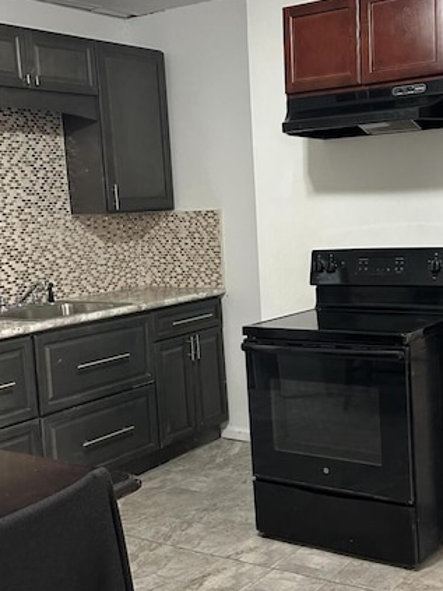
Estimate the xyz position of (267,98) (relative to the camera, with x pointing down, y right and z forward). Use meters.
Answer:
(-0.90, 0.21, 4.03)

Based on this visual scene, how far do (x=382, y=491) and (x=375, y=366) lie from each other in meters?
0.45

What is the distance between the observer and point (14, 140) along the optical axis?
4476 millimetres

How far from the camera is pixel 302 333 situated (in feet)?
10.8

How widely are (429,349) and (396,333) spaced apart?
0.20m

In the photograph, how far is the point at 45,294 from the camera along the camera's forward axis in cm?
461

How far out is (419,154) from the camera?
3.61 metres

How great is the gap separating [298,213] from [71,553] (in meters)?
3.22

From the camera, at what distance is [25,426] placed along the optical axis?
376cm

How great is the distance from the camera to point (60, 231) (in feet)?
15.5

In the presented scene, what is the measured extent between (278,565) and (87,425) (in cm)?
121

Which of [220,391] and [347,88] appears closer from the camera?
[347,88]

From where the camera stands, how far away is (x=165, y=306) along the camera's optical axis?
441 cm

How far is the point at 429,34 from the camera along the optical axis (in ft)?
10.4

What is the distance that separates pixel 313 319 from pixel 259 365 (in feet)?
1.09

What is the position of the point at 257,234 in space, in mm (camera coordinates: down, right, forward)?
(-295, 178, 4255)

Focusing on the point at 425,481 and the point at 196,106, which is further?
the point at 196,106

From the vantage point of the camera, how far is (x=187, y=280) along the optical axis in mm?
4970

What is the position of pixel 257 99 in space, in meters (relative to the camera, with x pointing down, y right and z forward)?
(-0.90, 0.17, 4.06)

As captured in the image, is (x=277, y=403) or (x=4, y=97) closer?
(x=277, y=403)

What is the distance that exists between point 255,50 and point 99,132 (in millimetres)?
937
